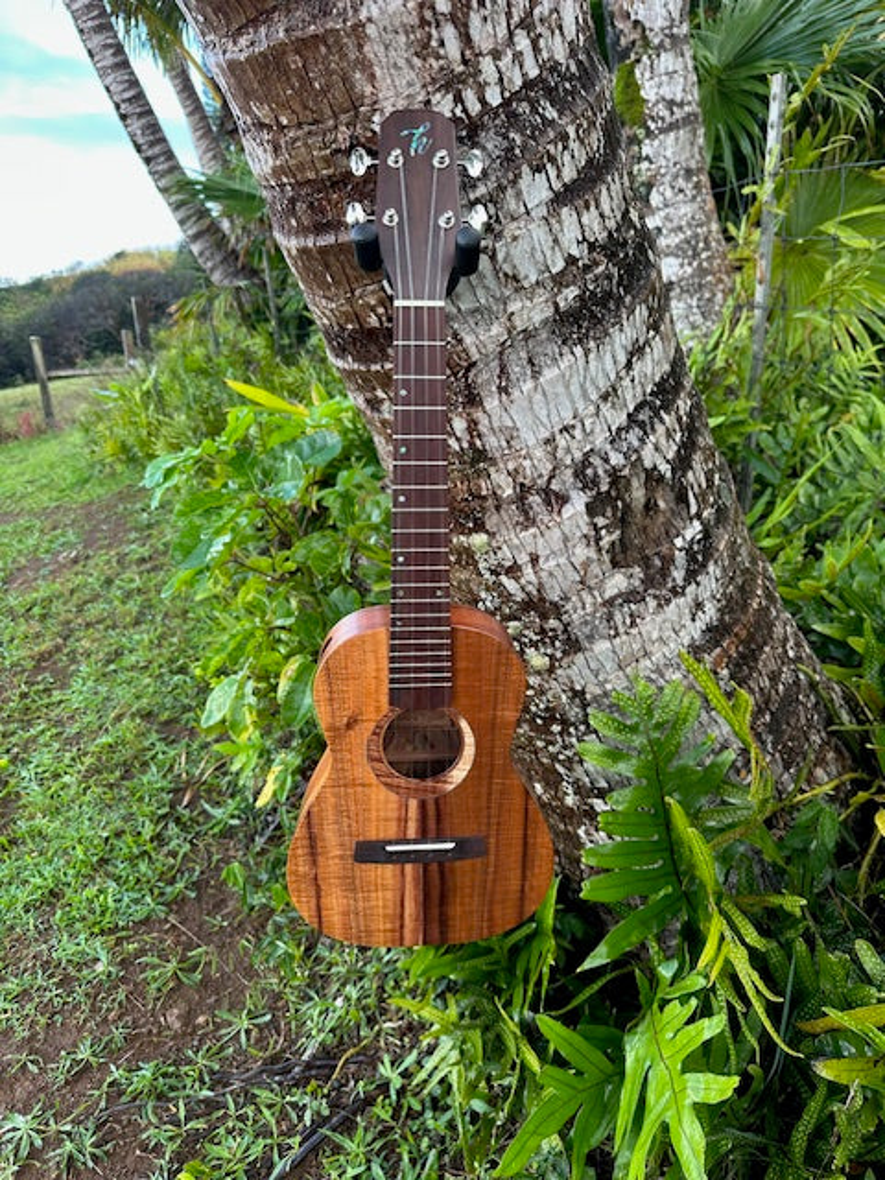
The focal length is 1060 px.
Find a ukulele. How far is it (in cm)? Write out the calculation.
Location: (421, 657)
Opposite edges: (413, 944), (421, 111)
Apparent size = √((421 - 413)² + (944 - 111)²) = 833 px
Actual size ≈ 65.1 cm
Depth = focal length × actual size / apparent size = 1060 × 65.1 / 833 = 82.8 cm
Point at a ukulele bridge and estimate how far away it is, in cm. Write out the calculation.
Location: (419, 850)
Opposite edges: (354, 854), (485, 849)
Apparent size = √((485 - 354)² + (854 - 849)²) = 131 px
Actual size ≈ 10.5 cm
Depth = focal length × actual size / apparent size = 1060 × 10.5 / 131 = 85.0 cm
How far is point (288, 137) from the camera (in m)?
0.763
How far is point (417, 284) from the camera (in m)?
0.747
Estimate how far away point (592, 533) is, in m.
0.885
